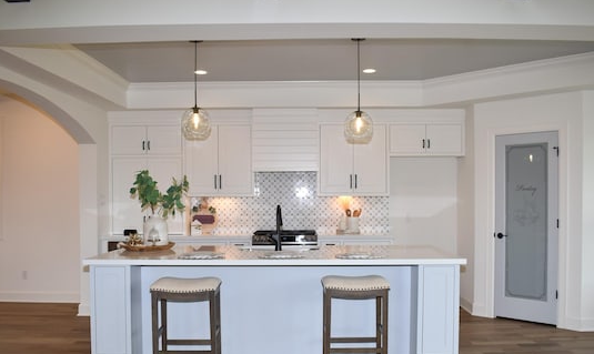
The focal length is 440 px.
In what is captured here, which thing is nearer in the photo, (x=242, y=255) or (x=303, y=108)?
(x=242, y=255)

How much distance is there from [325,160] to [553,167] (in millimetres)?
2557

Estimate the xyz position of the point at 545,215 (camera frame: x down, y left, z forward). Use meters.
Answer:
(0.42, -2.72, 4.80)

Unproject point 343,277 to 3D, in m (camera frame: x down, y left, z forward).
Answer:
(0.78, -0.36, 3.39)

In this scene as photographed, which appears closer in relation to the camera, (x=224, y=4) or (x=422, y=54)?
(x=224, y=4)

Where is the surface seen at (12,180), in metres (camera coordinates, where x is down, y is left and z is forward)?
(0.05, 3.81, 5.96)

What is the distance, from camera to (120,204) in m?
5.68

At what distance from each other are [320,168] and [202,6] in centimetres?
314

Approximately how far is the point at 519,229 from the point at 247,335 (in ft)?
10.7

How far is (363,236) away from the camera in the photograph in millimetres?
5459

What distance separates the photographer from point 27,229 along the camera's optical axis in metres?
5.95

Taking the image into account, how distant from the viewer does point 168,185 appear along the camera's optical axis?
569cm

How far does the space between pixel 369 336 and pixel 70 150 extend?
4.55m

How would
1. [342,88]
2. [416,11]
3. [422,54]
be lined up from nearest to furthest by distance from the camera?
[416,11] → [422,54] → [342,88]

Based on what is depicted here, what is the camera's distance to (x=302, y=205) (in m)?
5.94

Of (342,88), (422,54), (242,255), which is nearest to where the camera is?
(242,255)

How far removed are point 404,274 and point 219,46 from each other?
2612mm

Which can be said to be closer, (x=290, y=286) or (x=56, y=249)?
(x=290, y=286)

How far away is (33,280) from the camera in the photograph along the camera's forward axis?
19.4 feet

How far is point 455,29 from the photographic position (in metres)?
2.82

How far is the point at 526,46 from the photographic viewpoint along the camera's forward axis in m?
3.99

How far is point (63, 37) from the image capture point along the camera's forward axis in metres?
3.00

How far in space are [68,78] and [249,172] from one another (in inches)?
91.5
